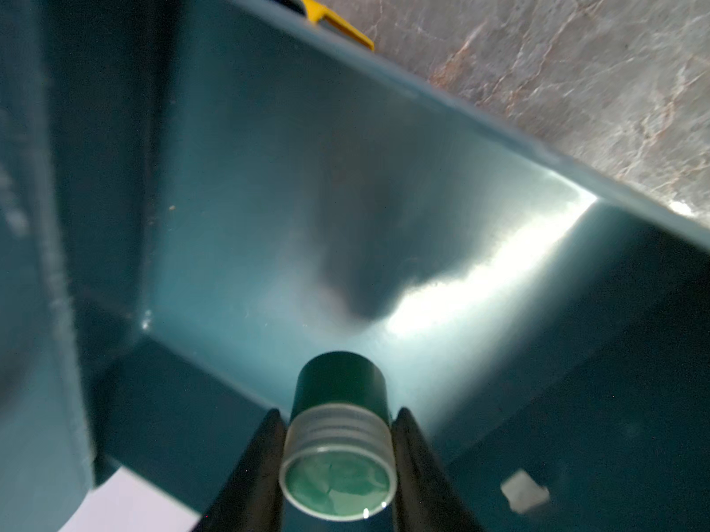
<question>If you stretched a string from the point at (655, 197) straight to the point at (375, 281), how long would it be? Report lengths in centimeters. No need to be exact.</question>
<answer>14 centimeters</answer>
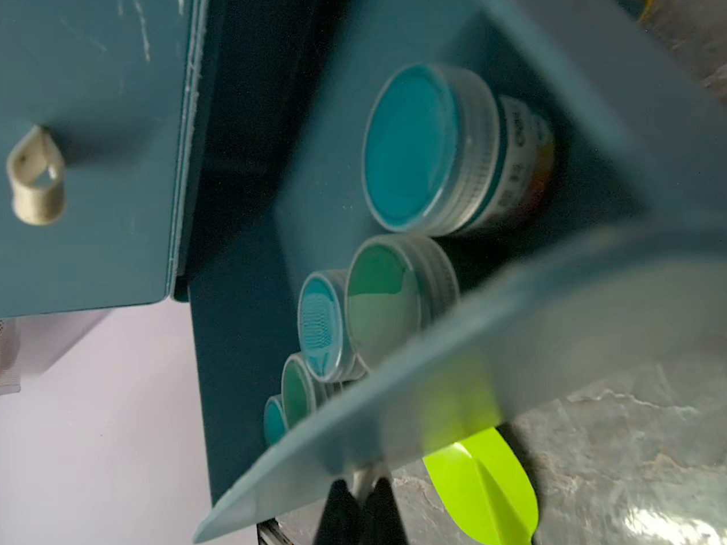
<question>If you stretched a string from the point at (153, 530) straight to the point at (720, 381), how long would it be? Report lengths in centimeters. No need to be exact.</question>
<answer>66 centimeters</answer>
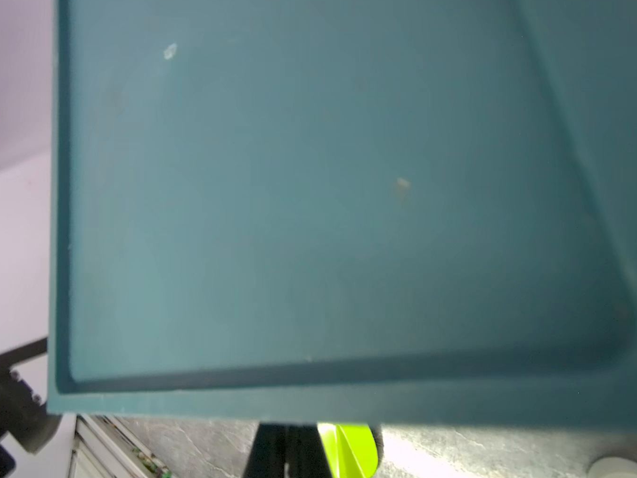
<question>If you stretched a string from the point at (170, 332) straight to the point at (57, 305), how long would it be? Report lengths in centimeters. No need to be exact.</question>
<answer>6 centimeters</answer>
